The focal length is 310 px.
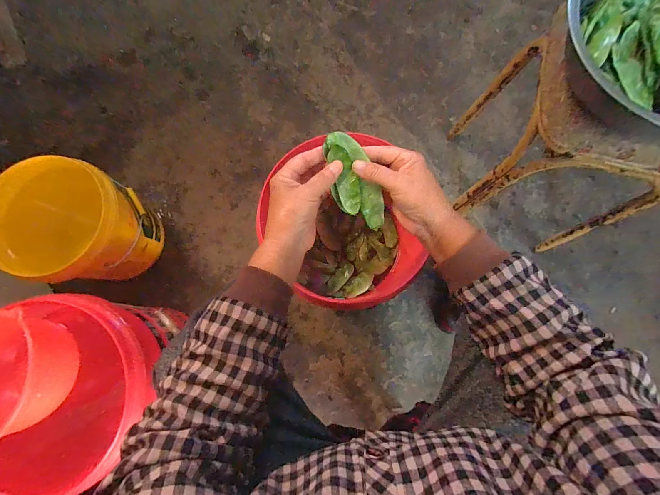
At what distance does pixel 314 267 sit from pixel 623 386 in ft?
1.760

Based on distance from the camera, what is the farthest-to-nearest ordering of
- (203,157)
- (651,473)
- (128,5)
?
(128,5), (203,157), (651,473)

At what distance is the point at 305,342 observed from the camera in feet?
2.687

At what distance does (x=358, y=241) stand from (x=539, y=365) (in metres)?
0.457

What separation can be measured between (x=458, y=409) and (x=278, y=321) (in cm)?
29.2

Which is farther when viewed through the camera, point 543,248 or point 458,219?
point 543,248

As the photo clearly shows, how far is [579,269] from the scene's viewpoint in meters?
0.840

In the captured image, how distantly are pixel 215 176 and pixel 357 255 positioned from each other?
0.499 m

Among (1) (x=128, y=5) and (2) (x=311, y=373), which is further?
(1) (x=128, y=5)

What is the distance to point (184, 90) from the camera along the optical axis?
929mm

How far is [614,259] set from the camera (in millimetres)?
842

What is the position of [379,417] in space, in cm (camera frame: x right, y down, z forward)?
(12.6, 43.6, 78.4)

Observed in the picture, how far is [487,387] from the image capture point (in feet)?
1.288

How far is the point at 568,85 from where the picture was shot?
418 millimetres

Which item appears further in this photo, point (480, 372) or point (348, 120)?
point (348, 120)

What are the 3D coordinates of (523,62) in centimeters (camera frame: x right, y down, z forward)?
(36.9, -35.3, 58.5)

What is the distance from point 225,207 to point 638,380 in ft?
2.881

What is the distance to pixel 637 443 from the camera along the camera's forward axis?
0.678ft

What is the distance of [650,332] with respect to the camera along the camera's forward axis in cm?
83.1

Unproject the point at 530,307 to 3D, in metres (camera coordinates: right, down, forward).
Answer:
(0.200, 0.059, 0.305)

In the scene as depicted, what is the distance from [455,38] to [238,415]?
118.7cm

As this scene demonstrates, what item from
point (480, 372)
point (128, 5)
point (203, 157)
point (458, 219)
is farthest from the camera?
point (128, 5)

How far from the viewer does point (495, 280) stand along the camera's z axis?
31.2 centimetres
